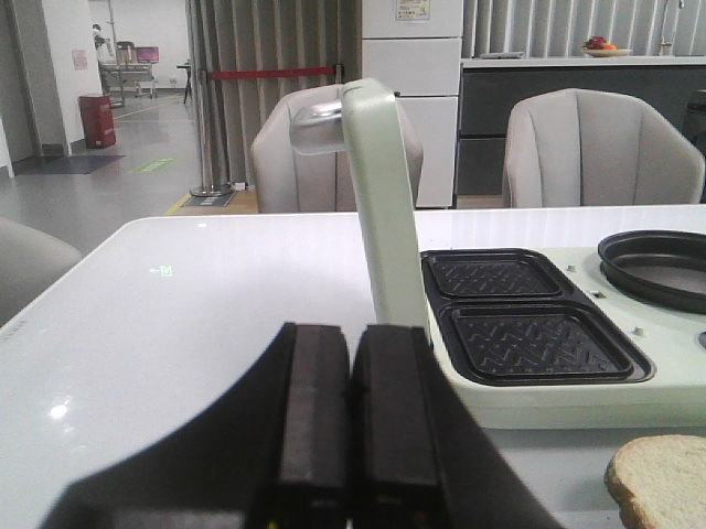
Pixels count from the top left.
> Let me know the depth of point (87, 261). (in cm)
Maybe 74.1 centimetres.
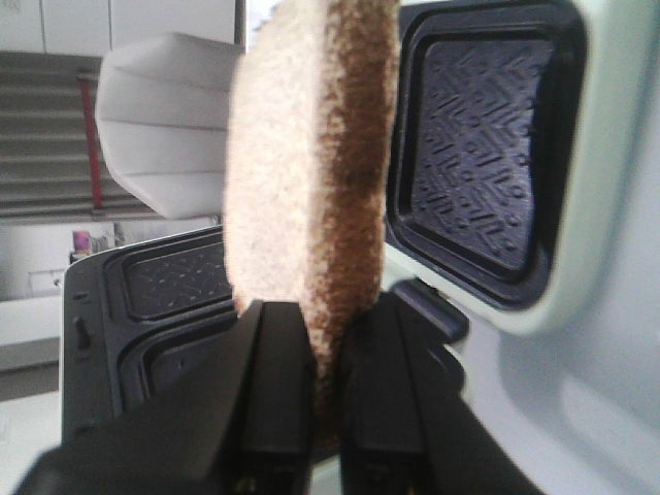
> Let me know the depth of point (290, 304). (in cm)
Maybe 10.8 centimetres.
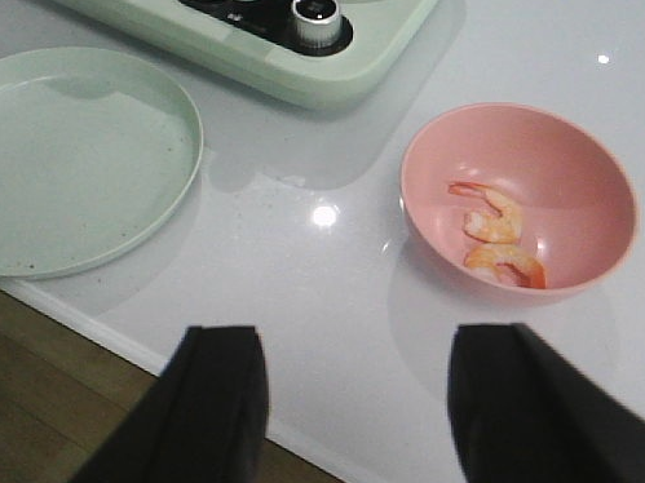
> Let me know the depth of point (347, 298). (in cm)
Maybe 38.3 centimetres.
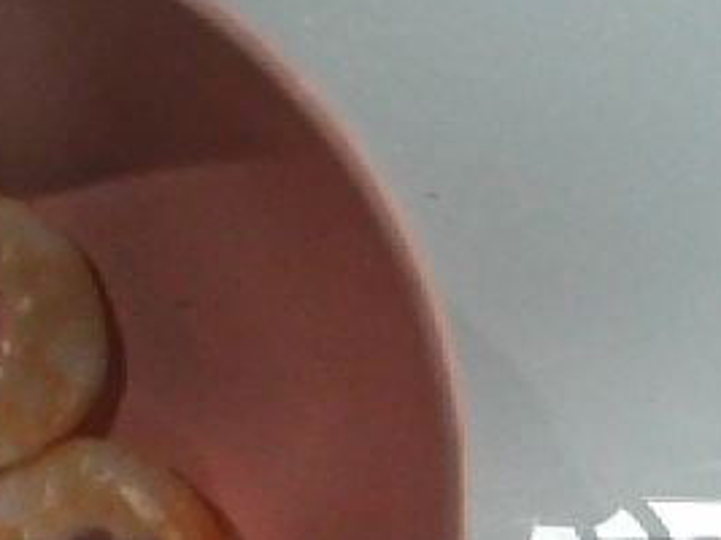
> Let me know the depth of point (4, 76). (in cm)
Maybe 18.2 centimetres.
